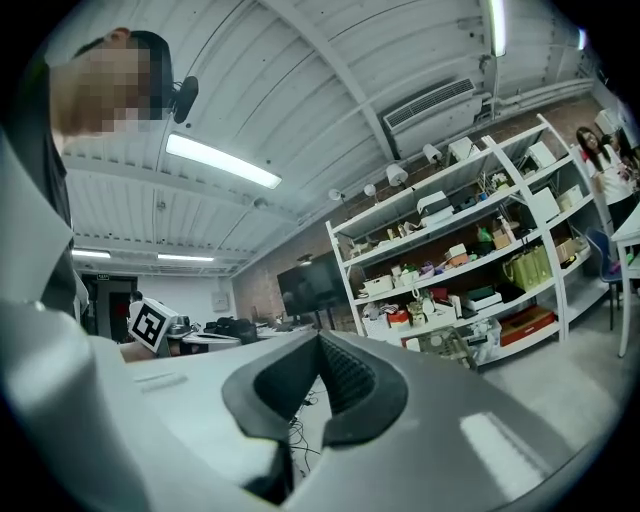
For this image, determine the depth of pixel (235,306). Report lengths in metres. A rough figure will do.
4.6
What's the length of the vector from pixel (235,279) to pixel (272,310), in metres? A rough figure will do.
2.3
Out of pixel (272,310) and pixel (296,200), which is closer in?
pixel (296,200)
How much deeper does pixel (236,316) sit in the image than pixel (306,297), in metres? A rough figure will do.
2.5
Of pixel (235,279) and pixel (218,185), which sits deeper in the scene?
pixel (235,279)
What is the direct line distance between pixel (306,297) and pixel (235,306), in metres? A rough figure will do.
3.9
